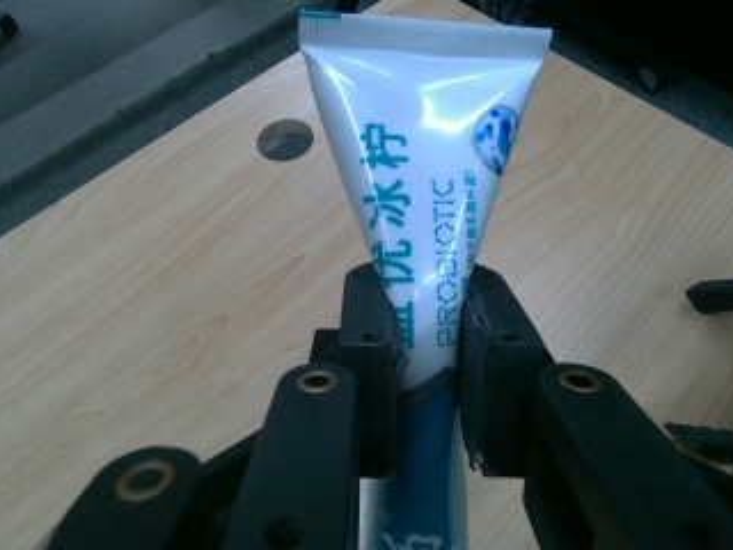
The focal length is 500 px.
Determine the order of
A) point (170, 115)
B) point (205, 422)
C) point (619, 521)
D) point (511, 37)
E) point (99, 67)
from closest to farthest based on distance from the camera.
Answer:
1. point (619, 521)
2. point (511, 37)
3. point (205, 422)
4. point (170, 115)
5. point (99, 67)

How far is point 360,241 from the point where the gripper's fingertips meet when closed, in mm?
265

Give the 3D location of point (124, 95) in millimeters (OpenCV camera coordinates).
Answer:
(-668, -497, 1370)

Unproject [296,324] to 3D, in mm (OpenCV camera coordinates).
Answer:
(-48, 34, 346)

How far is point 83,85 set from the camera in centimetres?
139.5

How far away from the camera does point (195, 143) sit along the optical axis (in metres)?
0.437

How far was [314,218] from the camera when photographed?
388 mm

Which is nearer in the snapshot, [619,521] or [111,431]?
[619,521]

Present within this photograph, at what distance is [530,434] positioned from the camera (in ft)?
0.259

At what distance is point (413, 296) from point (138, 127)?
4.727 feet

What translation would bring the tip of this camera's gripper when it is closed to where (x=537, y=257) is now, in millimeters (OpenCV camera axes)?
(114, -20, 247)

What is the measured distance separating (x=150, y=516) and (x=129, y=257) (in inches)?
14.48

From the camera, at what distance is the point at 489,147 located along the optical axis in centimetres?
8.8

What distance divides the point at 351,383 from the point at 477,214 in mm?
39

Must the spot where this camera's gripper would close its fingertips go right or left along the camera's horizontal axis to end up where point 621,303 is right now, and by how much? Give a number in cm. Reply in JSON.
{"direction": "right", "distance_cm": 16.5}

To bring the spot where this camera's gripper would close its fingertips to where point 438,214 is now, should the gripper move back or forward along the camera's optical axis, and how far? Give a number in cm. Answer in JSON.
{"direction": "back", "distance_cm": 2.5}

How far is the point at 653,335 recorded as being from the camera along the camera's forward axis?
0.326m

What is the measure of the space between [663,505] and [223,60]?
1606 mm

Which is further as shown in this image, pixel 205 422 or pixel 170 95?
pixel 170 95

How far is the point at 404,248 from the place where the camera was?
9.0cm

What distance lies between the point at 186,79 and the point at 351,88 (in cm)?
149.7

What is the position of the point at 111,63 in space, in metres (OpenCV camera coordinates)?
(-0.741, -0.615, 1.437)

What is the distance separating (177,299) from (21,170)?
3.897ft

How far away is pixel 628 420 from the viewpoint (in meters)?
0.063

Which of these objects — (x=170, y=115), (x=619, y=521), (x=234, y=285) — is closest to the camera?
(x=619, y=521)

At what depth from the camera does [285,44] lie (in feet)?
4.915

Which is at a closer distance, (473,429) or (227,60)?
(473,429)
